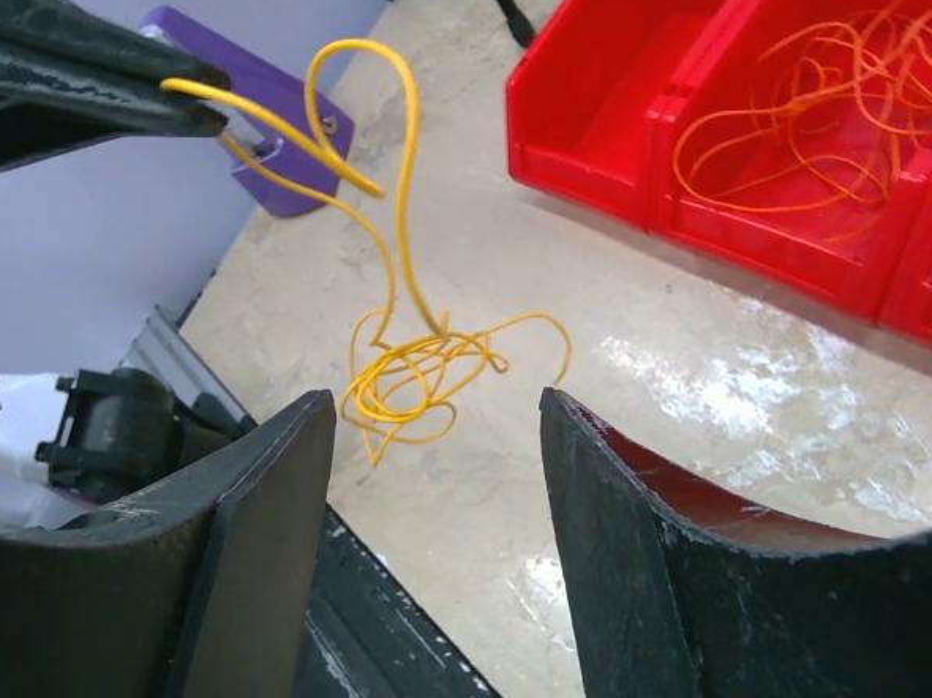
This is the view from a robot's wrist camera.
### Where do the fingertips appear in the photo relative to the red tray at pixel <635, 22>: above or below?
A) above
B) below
B)

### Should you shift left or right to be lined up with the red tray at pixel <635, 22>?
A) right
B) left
A)

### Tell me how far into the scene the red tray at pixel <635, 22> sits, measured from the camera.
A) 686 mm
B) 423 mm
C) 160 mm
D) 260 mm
B)

